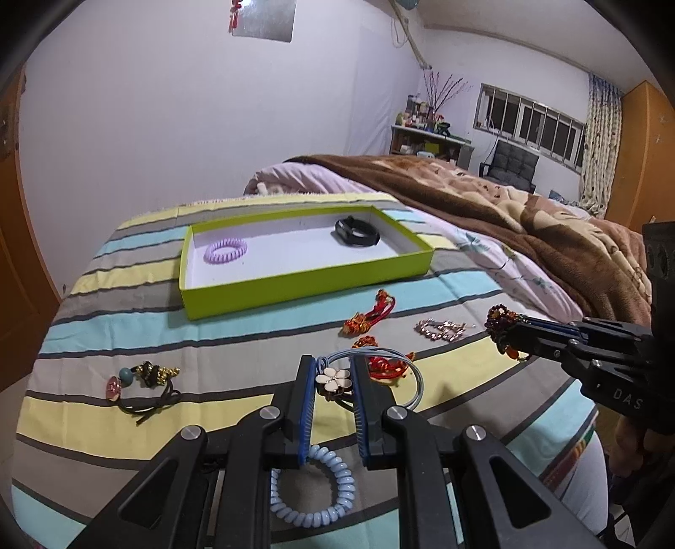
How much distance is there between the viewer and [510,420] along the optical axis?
0.521ft

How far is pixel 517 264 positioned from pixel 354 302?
0.476m

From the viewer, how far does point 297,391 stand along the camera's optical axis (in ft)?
0.302

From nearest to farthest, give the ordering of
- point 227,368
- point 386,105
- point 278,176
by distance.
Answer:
point 227,368
point 278,176
point 386,105

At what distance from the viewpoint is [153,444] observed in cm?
12.1

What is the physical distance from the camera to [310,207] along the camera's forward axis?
1.500ft

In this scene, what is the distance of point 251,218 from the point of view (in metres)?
0.332

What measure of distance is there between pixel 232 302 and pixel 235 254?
0.096 metres

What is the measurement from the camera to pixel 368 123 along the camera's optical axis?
1.845 meters

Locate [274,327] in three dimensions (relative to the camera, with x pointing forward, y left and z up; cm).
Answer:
(22.3, 5.3, -2.8)

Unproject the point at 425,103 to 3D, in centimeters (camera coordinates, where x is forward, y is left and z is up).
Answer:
(204.6, -94.4, 200.0)

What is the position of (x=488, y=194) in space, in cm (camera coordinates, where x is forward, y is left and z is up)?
(97.8, -70.7, 46.3)

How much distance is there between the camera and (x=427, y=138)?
6.983 feet

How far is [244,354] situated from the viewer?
19.5cm

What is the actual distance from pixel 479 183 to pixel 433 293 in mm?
1088

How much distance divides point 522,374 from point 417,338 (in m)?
0.119

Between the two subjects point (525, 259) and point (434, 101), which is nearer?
point (525, 259)

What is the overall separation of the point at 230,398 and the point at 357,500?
0.360ft

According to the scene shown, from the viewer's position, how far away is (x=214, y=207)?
16.77 inches

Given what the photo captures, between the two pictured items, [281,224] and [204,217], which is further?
[204,217]

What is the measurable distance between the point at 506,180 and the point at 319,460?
2593 millimetres

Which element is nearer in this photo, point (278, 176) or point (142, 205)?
point (278, 176)

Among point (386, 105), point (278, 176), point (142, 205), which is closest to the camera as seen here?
point (278, 176)
